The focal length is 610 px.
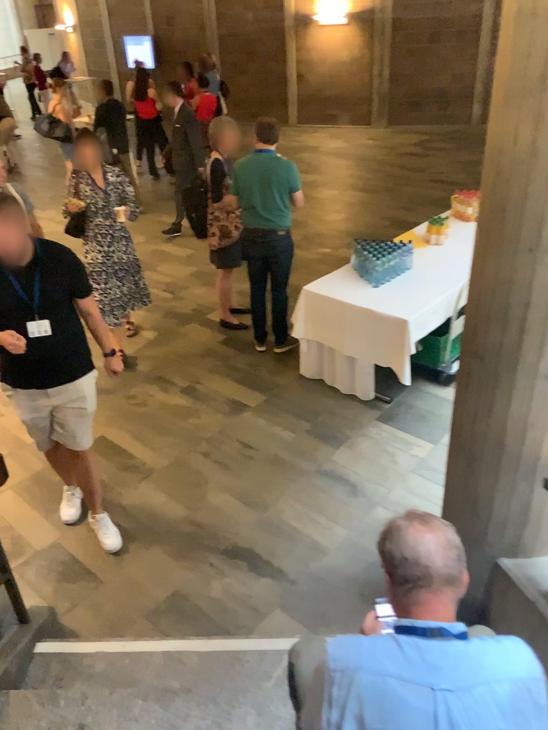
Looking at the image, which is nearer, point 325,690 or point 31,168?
point 325,690

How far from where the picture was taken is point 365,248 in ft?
14.2

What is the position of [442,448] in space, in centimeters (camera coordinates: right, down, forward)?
(106, 57, 380)

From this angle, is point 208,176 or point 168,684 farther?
point 208,176

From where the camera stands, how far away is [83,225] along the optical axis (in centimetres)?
468

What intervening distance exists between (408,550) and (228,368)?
353 centimetres

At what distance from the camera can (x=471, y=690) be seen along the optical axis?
1.19m

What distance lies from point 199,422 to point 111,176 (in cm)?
199

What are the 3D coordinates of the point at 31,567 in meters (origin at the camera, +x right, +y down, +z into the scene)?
(-1.24, 1.08, 3.11)

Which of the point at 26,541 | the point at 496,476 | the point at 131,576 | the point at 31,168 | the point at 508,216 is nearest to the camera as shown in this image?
the point at 508,216

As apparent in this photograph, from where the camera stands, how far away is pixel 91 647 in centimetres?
259

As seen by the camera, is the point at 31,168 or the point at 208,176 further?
the point at 208,176

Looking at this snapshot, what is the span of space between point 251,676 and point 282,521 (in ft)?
3.40

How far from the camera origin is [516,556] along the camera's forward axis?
7.75ft

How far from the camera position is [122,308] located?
4.96m

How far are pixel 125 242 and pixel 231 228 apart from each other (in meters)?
0.86

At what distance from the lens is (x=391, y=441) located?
153 inches

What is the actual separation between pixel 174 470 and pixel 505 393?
2252 mm

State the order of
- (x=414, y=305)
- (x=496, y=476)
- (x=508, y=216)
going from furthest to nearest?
(x=414, y=305) → (x=496, y=476) → (x=508, y=216)

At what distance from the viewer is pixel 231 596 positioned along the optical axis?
2.93m

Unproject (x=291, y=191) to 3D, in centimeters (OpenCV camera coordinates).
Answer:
(13, -119, 435)

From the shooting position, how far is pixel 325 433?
13.1ft

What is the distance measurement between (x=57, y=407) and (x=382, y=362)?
82.7 inches
